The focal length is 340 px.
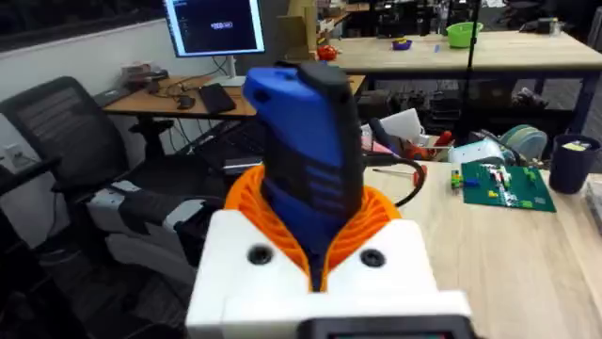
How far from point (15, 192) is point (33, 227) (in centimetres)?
22.7

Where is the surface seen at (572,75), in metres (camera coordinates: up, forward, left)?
(0.477, 1.846, -1.437)

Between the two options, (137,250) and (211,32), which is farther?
(211,32)

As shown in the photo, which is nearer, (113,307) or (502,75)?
(113,307)

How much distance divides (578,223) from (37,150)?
6.010ft

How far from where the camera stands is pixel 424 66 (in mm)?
2032

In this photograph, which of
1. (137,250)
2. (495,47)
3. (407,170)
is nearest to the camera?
(137,250)

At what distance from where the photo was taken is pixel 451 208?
70.0 cm

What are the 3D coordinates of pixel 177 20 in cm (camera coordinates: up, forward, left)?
(82.9, 197.4, 73.4)

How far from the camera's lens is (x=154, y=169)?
6.210ft

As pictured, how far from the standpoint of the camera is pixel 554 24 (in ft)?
7.801

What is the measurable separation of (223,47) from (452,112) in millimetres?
1791

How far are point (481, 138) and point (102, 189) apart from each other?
0.985m

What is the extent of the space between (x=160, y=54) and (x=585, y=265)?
2880mm

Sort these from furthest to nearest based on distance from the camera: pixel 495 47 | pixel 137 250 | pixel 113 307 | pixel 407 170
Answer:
pixel 495 47 > pixel 113 307 > pixel 407 170 > pixel 137 250

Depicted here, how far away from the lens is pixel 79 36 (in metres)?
2.160

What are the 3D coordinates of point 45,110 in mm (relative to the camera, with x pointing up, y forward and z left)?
(242, 1540, 1163)

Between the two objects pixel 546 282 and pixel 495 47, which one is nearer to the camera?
pixel 546 282

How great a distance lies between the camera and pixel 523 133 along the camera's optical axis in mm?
1013

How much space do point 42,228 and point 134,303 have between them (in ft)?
2.672

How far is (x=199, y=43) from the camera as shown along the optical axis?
2000 millimetres

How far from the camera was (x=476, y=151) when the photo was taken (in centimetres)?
91.7

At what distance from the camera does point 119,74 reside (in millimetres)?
2372
